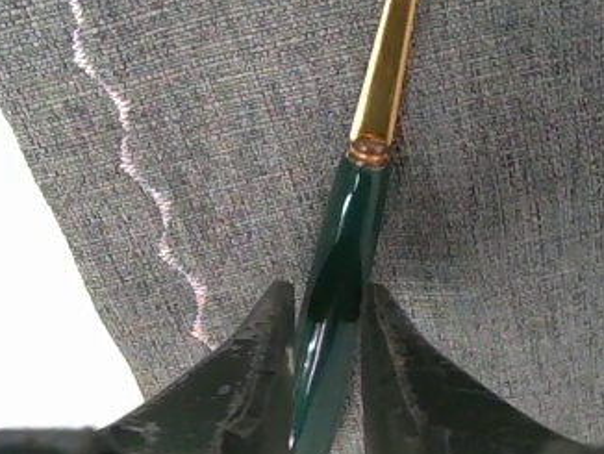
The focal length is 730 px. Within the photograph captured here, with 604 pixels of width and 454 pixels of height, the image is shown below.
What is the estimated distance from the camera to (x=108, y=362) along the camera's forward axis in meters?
0.174

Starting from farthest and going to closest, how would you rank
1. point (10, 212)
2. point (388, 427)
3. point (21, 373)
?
point (21, 373)
point (10, 212)
point (388, 427)

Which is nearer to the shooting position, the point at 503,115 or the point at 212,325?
the point at 503,115

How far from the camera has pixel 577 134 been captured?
14.3cm

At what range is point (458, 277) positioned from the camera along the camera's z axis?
0.528 feet

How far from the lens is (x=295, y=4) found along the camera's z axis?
0.132 metres

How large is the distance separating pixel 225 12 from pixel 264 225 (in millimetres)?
45

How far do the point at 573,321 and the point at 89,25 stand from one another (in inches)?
4.84

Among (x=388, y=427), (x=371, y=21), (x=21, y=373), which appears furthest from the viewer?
(x=21, y=373)

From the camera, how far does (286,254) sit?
158mm

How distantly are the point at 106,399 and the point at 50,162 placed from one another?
6.4 centimetres

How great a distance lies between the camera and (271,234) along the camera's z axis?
156mm

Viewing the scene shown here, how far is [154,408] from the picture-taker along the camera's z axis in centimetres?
8.6

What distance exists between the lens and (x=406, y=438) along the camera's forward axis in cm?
7.5

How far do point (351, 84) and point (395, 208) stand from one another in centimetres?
2.9

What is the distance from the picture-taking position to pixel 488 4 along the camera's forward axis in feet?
0.432

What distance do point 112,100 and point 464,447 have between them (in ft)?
0.327

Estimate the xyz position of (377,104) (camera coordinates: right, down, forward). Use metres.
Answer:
(0.015, -0.024, 0.139)

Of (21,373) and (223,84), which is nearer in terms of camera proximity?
(223,84)

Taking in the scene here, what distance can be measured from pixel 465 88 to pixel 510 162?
19 millimetres

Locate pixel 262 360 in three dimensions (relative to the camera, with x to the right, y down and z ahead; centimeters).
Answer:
(-0.5, 1.8, 10.0)

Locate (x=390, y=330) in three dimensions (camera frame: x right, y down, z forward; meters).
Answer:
(0.014, 0.016, 0.112)
